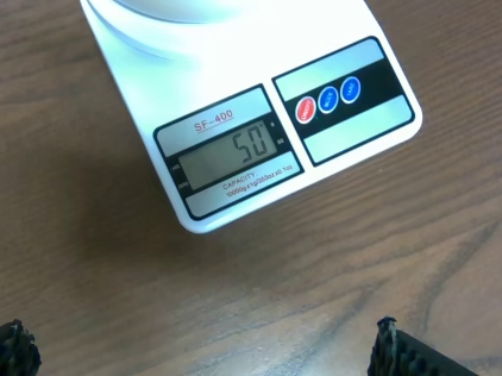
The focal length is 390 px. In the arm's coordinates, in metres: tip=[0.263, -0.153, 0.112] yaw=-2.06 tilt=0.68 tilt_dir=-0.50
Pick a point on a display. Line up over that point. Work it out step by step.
Display: at (244, 146)
Spot straight below the gripper: (203, 324)
Gap right in the picture ≈ 0.021 m
Gap up in the picture ≈ 0.095 m
Picture right, in the arm's axes = (cos(yaw), sin(yaw)) = (cos(-2.06), sin(-2.06)) = (-0.470, -0.883)
Picture up, in the arm's axes = (-sin(yaw), cos(yaw)) = (0.883, -0.470)
Move = gap right · picture right + gap up · picture up = 0.021 · (-0.470, -0.883) + 0.095 · (0.883, -0.470) = (0.074, -0.063) m
Goal = tip + move = (0.263, -0.153) + (0.074, -0.063) = (0.337, -0.216) m
Distance to move = √(0.074² + (-0.063)²) = 0.097 m
Lined up to begin with (within 0.02 m)? 0.097 ≥ 0.02, so no
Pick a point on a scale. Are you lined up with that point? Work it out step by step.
Scale: at (263, 83)
Spot straight below the gripper: (203, 324)
Gap right in the picture ≈ 0.032 m
Gap up in the picture ≈ 0.131 m
Picture right, in the arm's axes = (cos(yaw), sin(yaw)) = (cos(-2.06), sin(-2.06)) = (-0.470, -0.883)
Picture up, in the arm's axes = (-sin(yaw), cos(yaw)) = (0.883, -0.470)
Move = gap right · picture right + gap up · picture up = 0.032 · (-0.470, -0.883) + 0.131 · (0.883, -0.470) = (0.101, -0.090) m
Goal = tip + move = (0.263, -0.153) + (0.101, -0.090) = (0.364, -0.243) m
Distance to move = √(0.101² + (-0.090)²) = 0.135 m
Lined up (within 0.02 m)? 0.135 ≥ 0.02, so no
